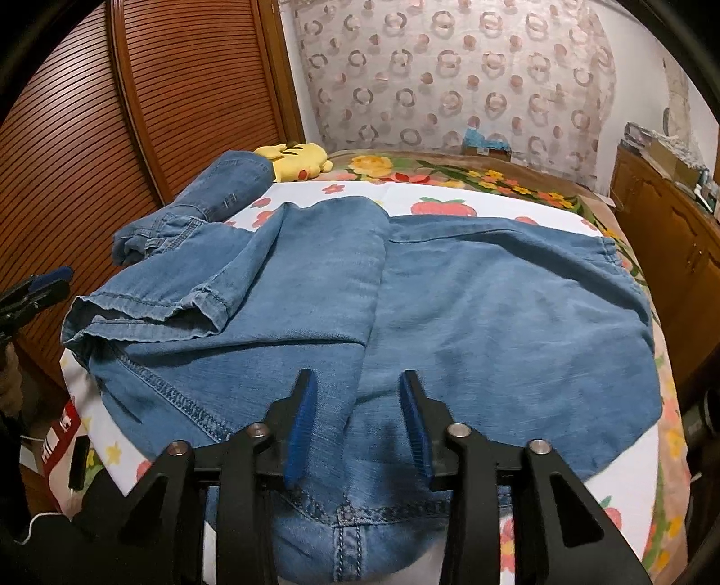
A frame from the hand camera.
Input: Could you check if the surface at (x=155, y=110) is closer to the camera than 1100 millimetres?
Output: Yep
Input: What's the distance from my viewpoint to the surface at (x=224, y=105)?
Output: 829 millimetres
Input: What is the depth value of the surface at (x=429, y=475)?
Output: 69 millimetres
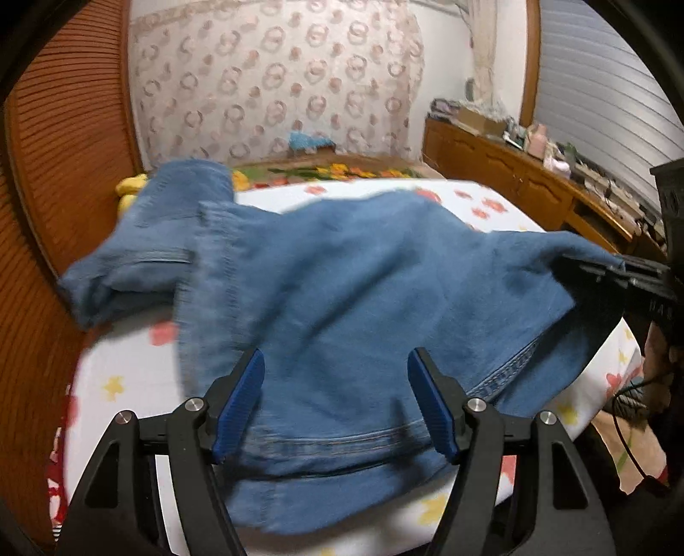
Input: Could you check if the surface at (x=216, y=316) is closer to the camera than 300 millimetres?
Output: Yep
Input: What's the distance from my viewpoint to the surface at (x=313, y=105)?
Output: 1573 millimetres
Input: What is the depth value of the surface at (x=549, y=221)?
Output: 995 millimetres
